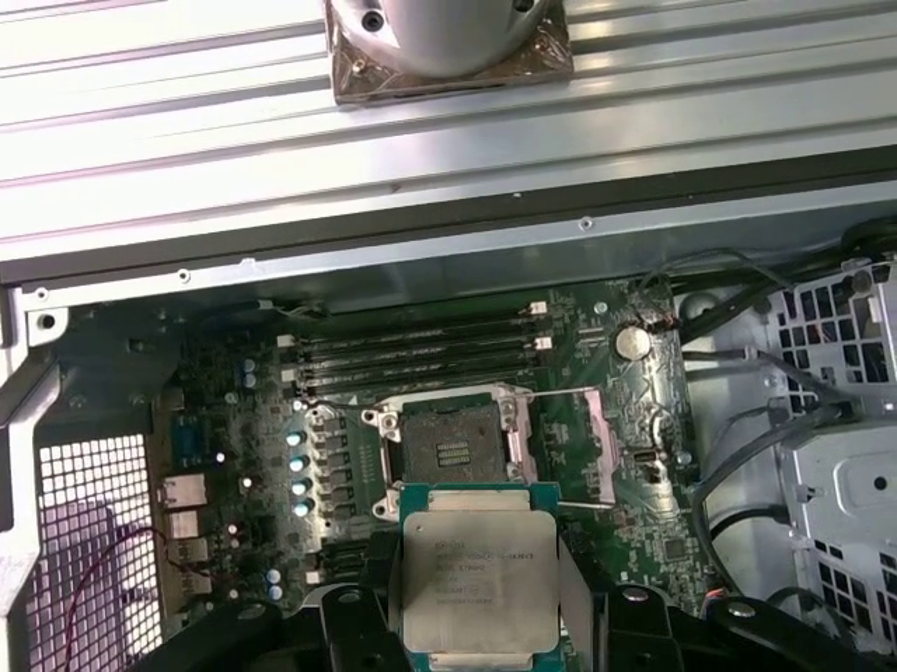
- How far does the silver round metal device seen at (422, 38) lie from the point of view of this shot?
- Maybe 32.9 cm.
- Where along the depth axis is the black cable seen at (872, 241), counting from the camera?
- Depth: 27.3 cm.
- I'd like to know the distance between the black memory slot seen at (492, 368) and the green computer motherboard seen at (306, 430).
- 11.7 cm
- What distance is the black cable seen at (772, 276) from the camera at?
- That's 31.9 cm.
